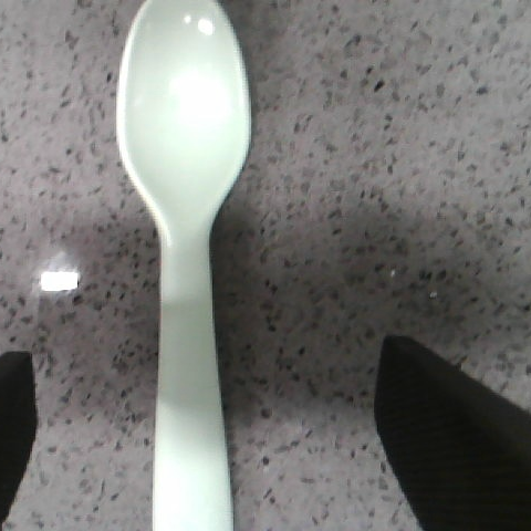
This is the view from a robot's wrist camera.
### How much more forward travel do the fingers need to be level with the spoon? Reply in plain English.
The spoon is 33 millimeters ahead.

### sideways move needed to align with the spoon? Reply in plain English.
4 millimeters left.

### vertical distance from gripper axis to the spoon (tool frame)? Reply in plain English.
58 millimeters up.

